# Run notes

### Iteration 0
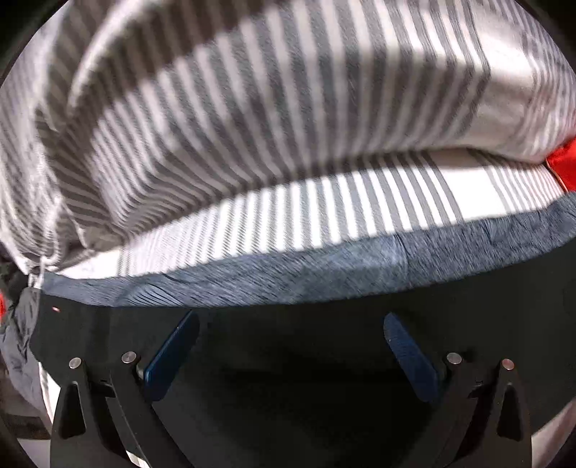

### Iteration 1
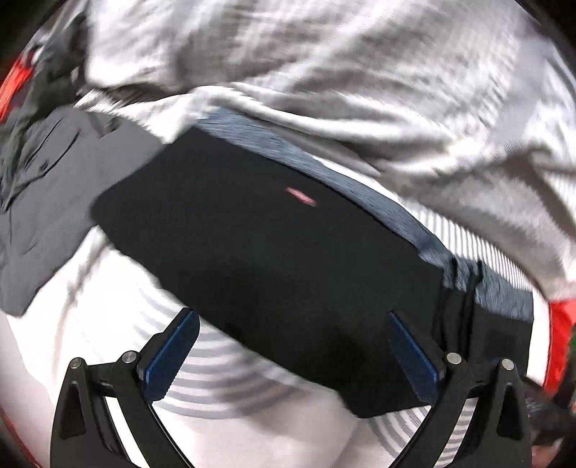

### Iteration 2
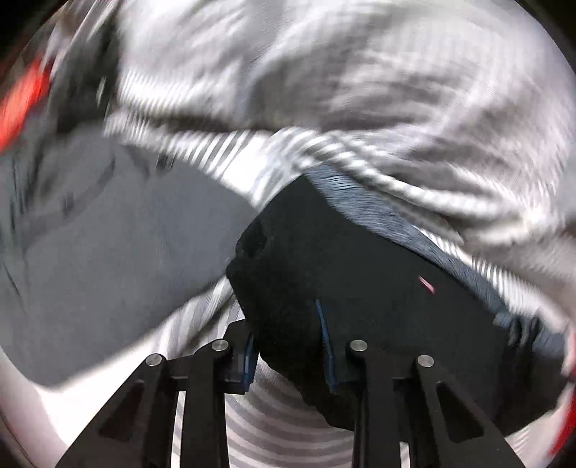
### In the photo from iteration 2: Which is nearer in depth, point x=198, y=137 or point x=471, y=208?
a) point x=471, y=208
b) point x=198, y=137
a) point x=471, y=208

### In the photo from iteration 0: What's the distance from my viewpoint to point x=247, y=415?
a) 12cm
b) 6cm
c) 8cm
a) 12cm

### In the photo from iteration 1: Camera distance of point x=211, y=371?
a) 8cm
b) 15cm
b) 15cm

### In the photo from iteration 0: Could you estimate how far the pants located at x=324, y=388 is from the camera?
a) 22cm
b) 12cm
b) 12cm

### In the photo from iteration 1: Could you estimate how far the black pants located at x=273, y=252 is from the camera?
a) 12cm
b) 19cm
b) 19cm

